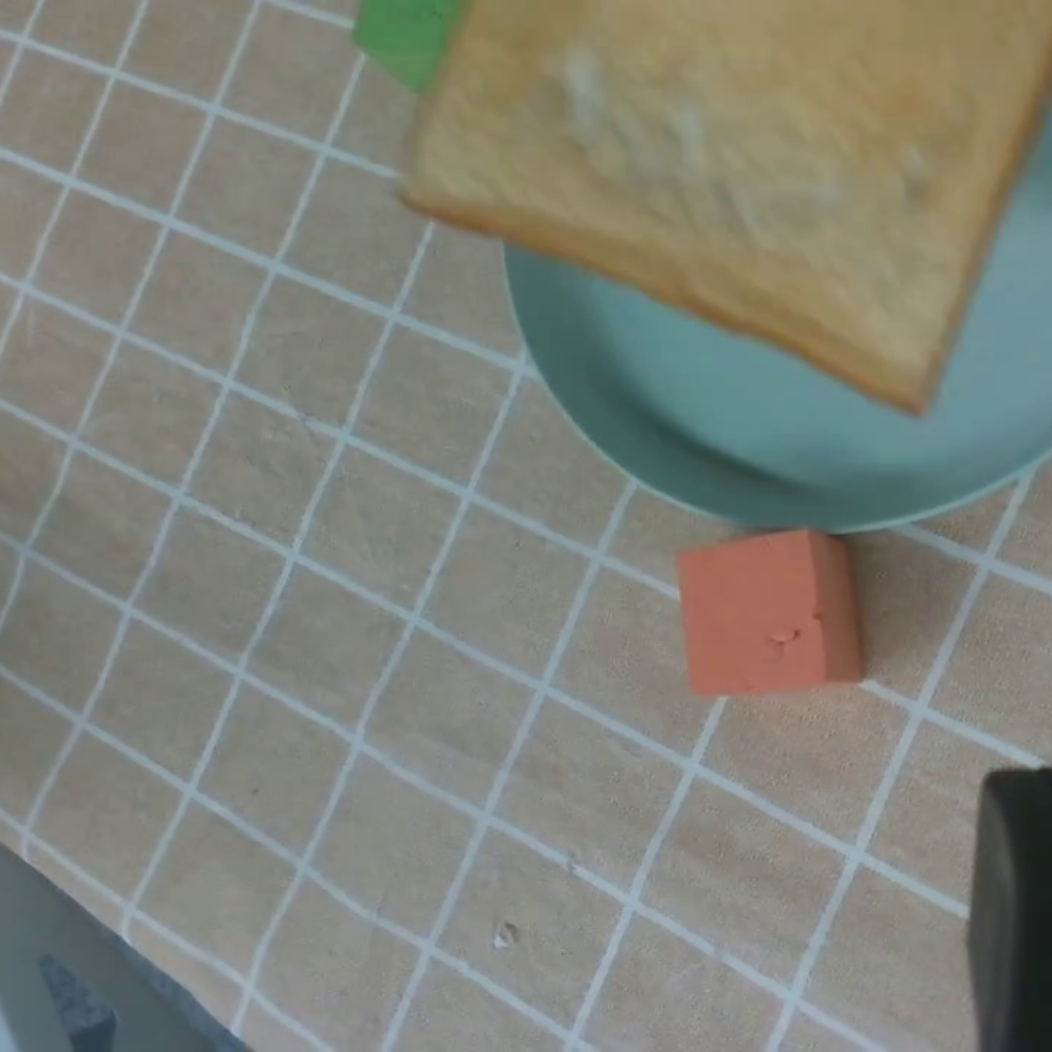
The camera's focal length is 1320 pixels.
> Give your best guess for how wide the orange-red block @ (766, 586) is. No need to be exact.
0.04 metres.
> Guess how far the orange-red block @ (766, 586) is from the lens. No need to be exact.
0.31 metres.
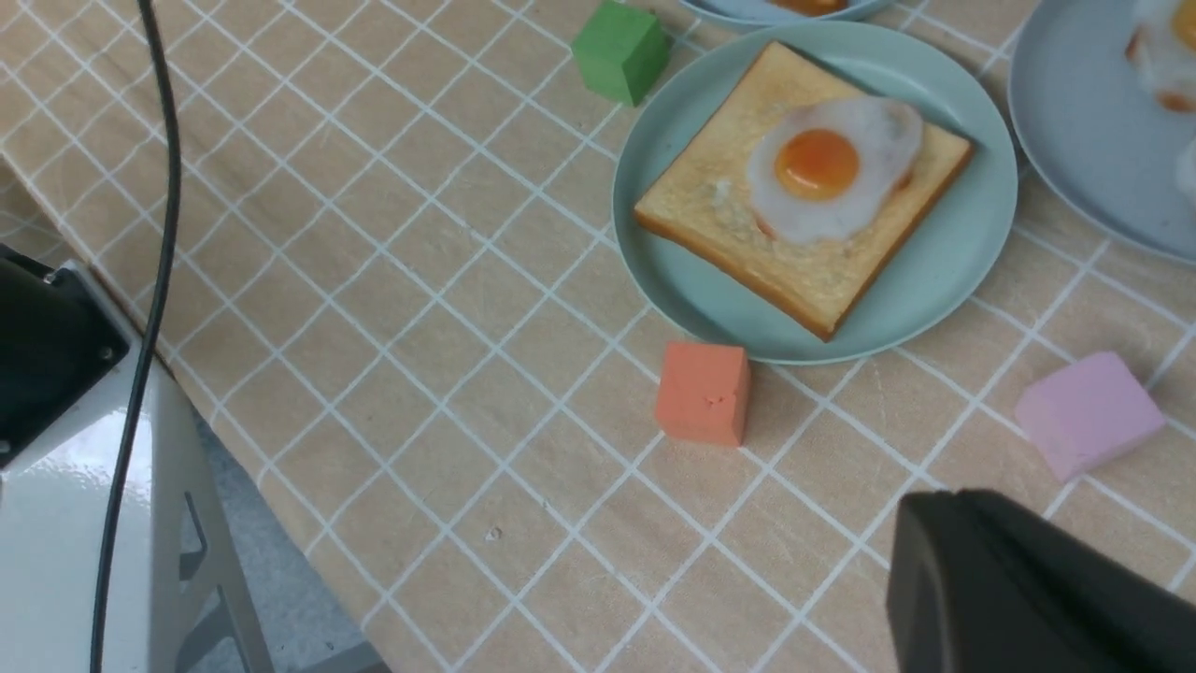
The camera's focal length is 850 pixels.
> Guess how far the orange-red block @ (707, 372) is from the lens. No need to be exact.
0.36 metres.
